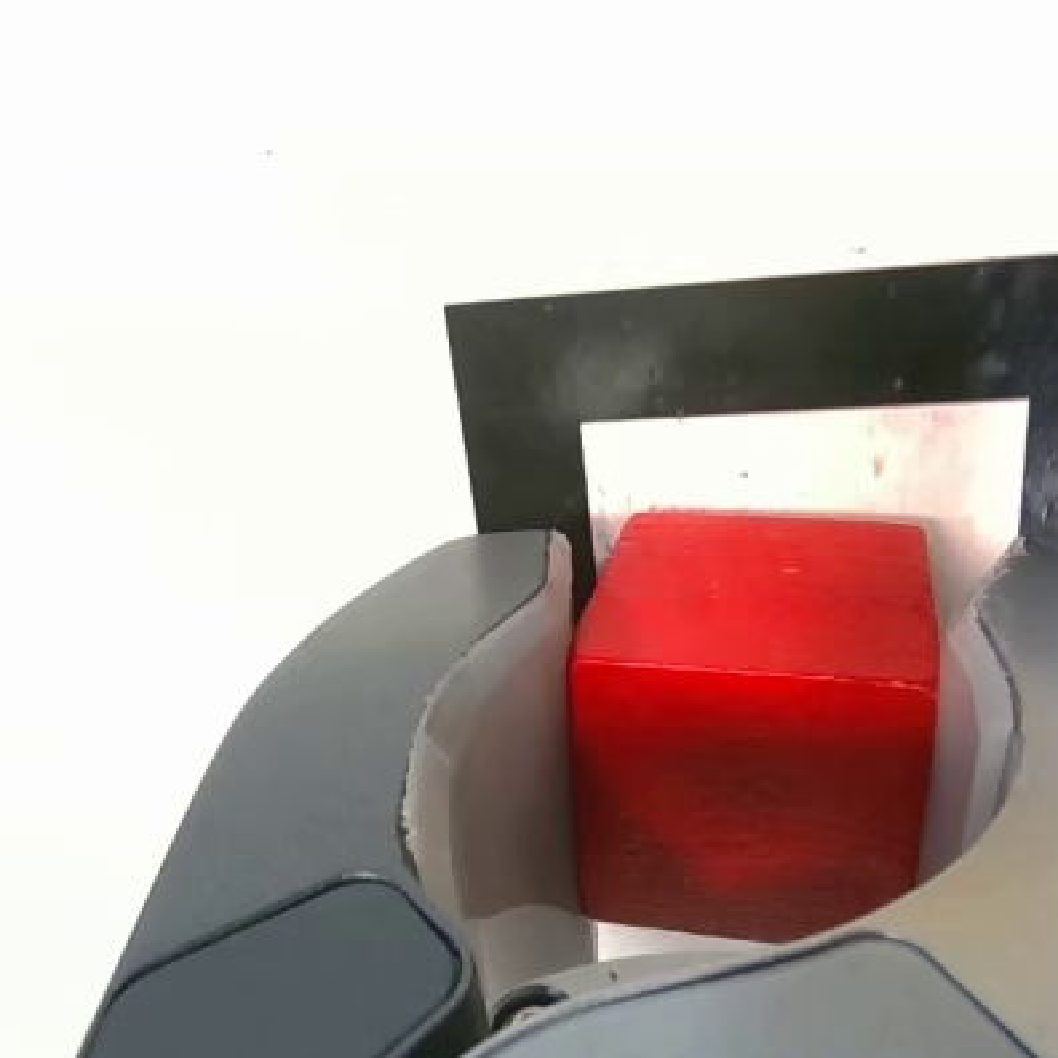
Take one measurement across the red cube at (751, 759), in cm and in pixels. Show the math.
Real size ~ 5.7 cm
Edge pixels: (746, 936), (759, 516)
Size in the image = sqrt((759 - 746)**2 + (936 - 516)**2) = 420 px
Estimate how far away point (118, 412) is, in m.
0.165
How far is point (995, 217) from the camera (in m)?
0.129
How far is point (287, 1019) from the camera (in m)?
0.067
